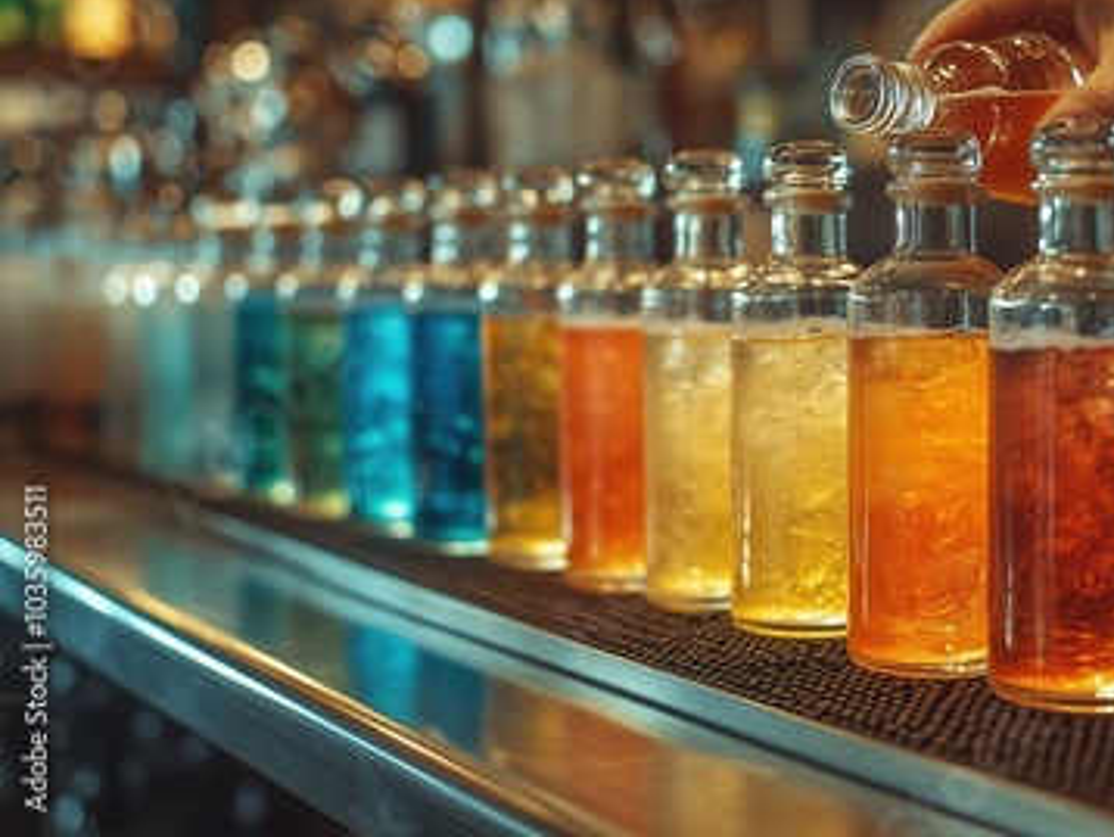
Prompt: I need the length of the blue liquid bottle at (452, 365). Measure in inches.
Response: 6 in

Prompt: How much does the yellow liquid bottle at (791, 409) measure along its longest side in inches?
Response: 7 in

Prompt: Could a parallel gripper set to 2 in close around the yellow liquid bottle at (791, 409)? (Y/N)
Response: Y

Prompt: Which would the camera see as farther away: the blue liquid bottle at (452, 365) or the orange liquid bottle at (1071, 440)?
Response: the blue liquid bottle

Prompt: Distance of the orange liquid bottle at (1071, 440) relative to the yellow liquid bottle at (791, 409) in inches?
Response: 6 in

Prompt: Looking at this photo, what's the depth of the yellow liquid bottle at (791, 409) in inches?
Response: 41 in

